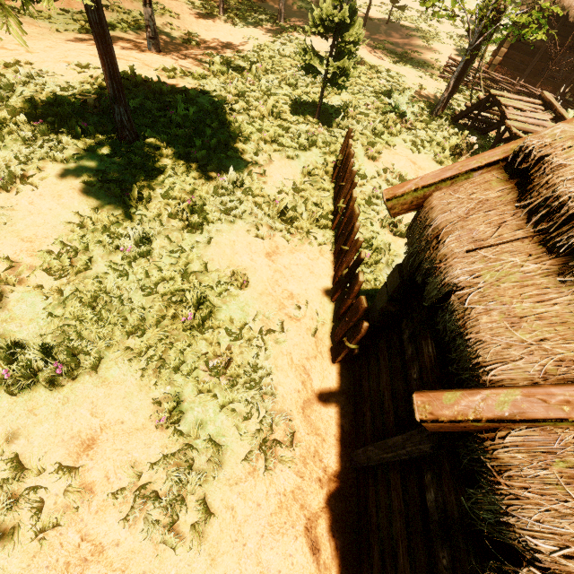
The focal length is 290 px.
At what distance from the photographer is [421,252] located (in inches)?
109

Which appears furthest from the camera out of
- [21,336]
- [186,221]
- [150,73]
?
[150,73]

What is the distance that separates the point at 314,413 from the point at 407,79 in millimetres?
16581

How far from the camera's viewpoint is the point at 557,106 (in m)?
8.20

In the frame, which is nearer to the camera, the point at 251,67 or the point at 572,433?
the point at 572,433

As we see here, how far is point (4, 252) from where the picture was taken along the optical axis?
4.53 meters

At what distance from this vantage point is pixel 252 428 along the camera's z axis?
4164 mm

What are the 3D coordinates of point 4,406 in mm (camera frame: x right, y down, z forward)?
(-3445, 1458, 3494)

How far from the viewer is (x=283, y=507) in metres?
3.76

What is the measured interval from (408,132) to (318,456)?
10.2 m

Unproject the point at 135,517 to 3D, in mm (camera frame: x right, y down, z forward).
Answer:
(-1748, 2672, 3320)

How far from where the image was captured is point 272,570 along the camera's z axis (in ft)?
11.1

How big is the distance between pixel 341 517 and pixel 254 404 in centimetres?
196

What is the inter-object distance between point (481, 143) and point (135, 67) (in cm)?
1157

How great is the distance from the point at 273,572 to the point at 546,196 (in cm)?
467

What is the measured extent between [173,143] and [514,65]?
20.3 m

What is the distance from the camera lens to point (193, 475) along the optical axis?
12.1ft

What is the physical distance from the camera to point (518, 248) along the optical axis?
2.04m

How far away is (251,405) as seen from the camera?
4324 mm

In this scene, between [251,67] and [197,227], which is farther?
[251,67]

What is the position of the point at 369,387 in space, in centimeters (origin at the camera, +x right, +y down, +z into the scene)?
(128, 157, 447)

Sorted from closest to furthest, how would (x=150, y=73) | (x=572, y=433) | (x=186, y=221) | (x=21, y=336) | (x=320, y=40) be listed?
(x=572, y=433), (x=21, y=336), (x=186, y=221), (x=150, y=73), (x=320, y=40)
